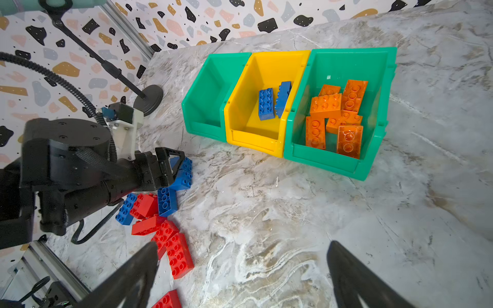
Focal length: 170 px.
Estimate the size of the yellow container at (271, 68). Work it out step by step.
True span ~ 18.3 cm
Opposite edges: (249, 147), (274, 52)
Span in pixels = sqrt((274 - 249)**2 + (147 - 52)**2) = 98 px
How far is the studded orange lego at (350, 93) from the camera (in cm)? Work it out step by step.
True span ~ 3.2 cm
Opposite edges: (344, 91), (362, 97)
Span in pixels = sqrt((362 - 344)**2 + (97 - 91)**2) = 19 px
Depth = focal length * true span / span in pixels = 170 * 3.2 / 19 = 28.6 cm
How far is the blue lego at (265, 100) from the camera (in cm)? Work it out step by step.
True span ~ 6.7 cm
Opposite edges: (264, 89), (267, 119)
Span in pixels = sqrt((267 - 264)**2 + (119 - 89)**2) = 30 px
Depth = focal length * true span / span in pixels = 170 * 6.7 / 30 = 38.0 cm
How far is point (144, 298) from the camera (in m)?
0.08
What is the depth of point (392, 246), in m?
0.23
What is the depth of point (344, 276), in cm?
8.0
